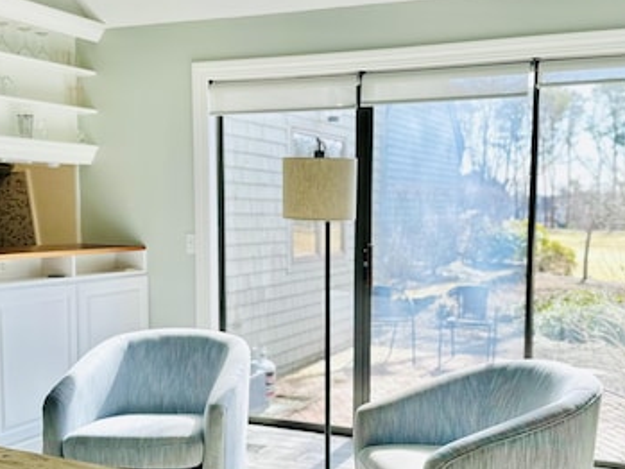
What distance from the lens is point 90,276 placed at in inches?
173

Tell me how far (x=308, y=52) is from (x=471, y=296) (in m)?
1.56

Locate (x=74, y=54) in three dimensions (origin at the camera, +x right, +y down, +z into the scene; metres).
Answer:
(-1.44, -1.08, 4.99)

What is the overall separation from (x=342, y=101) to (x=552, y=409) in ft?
7.54

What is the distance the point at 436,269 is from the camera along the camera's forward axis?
4246 millimetres

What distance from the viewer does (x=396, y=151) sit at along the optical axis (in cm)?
430

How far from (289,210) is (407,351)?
1.40m

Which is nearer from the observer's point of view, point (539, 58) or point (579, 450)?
point (579, 450)

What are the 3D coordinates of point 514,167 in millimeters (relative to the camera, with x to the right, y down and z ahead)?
(1011, -333, 4022)

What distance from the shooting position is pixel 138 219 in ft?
15.9

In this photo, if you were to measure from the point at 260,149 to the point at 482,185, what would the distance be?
134cm

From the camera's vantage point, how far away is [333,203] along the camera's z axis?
10.7ft

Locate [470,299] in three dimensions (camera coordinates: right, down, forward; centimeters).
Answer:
(83, 34, 418)

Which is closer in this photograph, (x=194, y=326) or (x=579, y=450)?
(x=579, y=450)

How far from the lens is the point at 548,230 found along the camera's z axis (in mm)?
3954

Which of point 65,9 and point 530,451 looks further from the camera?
point 65,9

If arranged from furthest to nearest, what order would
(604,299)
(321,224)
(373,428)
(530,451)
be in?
(321,224) → (604,299) → (373,428) → (530,451)

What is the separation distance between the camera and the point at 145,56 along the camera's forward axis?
4.81 meters

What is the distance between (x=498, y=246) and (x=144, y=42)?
238 cm

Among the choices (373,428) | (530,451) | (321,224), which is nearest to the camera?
(530,451)

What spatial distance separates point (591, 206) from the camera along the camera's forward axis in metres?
3.88

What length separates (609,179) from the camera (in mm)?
3837

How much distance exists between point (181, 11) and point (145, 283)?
5.16 ft
